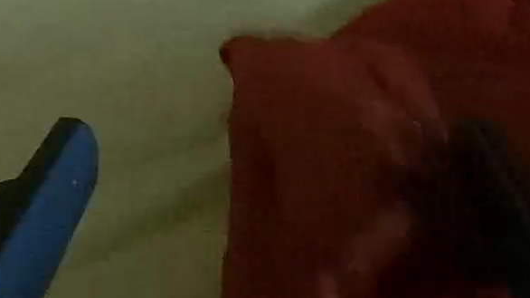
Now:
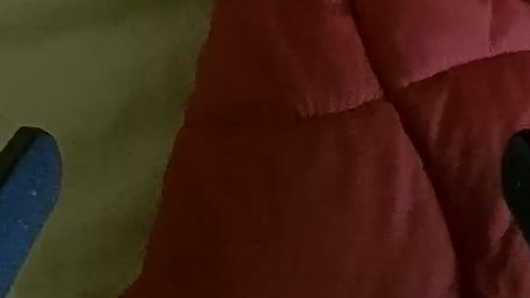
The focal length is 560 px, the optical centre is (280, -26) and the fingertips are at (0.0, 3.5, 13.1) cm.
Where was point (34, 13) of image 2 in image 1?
[103, 227]
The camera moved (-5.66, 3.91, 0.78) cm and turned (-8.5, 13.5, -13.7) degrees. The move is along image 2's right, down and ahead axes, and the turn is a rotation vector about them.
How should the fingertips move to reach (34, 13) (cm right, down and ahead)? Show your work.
Same point in image 1: (103, 227)
Lens distortion: too large to triangulate
Estimated depth: about 20.5 cm
Right of the camera: about -9.7 cm
Down from the camera: about 1.5 cm
From the fingertips = (right, down, depth) - fingertips = (-9.7, 1.5, 20.5) - (0.0, 3.5, 13.1) = (-9.7, -2.0, 7.4) cm
Between the fingers? no
